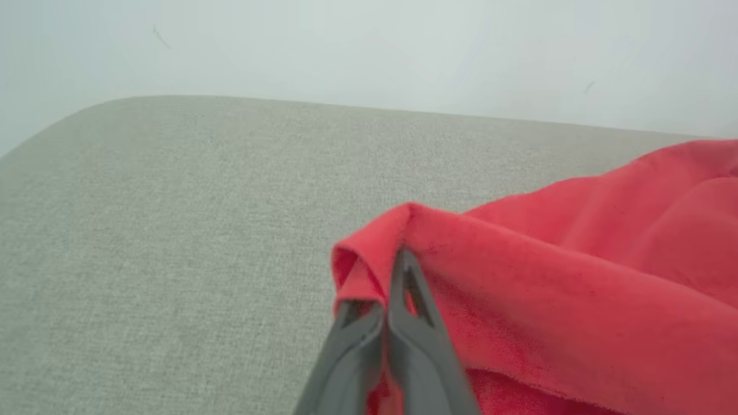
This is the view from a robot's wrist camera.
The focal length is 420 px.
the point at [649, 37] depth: 54.6cm.
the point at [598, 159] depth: 34.8cm.
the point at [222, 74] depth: 58.2cm.
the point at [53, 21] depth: 55.3cm.
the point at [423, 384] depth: 6.8cm.
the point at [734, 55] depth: 55.3cm.
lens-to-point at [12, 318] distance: 19.2cm.
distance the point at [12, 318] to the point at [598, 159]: 40.6cm.
